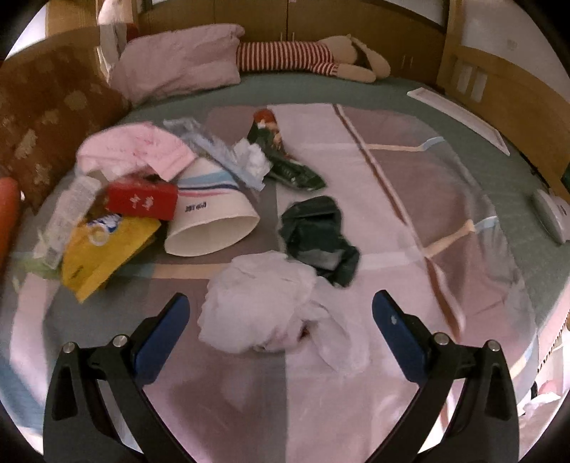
Q: Width across the dark wrapper at column 316, row 232, please.
A: 0.037 m
Q: Check which of the dark wrapper at column 316, row 232 and the white tissue at column 255, row 307 is farther from the camera.
A: the dark wrapper
Q: Quick question, how long is the dark wrapper at column 316, row 232?
A: 0.072 m
Q: Determine the distance from the cup at column 213, row 228 to the white tissue at column 255, row 307.
A: 0.114 m
Q: How far away does the cup at column 213, row 228 sit from the point where this was shot?
A: 0.207 m
